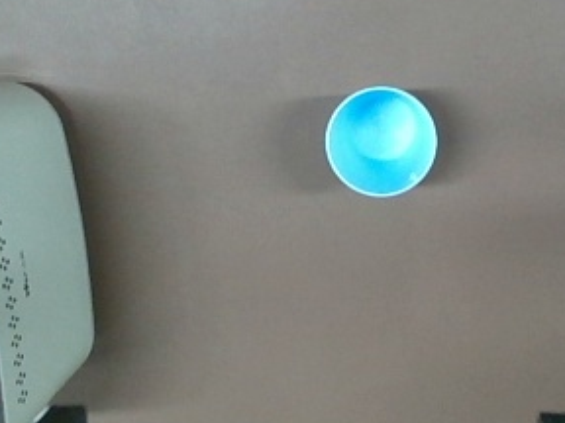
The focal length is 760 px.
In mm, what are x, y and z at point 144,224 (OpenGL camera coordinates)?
(-113, -10, -648)

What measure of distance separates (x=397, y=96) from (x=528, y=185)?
0.13 m

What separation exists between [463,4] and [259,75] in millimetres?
169

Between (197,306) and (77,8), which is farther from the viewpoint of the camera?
(197,306)

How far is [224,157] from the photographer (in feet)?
2.05

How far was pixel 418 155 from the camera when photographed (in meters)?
0.57

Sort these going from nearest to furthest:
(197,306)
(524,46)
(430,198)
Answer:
(524,46), (430,198), (197,306)

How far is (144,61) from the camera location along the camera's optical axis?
616 millimetres

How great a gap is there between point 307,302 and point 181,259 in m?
0.11

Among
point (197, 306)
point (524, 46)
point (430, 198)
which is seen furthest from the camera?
point (197, 306)

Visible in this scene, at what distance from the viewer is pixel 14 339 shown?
0.52 m

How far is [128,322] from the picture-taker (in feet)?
2.20

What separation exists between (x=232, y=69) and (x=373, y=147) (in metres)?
0.13

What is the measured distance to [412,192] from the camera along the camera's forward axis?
61.0 cm

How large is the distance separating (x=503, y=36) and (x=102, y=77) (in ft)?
1.05

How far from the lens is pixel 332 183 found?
2.028 ft

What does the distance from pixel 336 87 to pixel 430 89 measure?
0.07 m

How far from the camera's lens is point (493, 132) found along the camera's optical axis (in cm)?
58.9

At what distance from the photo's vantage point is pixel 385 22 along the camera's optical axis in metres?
0.58

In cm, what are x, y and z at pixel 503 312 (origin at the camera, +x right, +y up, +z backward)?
(18.4, -8.4, -62.2)

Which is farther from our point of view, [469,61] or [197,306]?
[197,306]

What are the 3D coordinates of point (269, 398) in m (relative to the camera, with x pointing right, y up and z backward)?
(-0.009, -0.161, -0.669)

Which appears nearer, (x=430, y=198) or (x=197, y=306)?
(x=430, y=198)
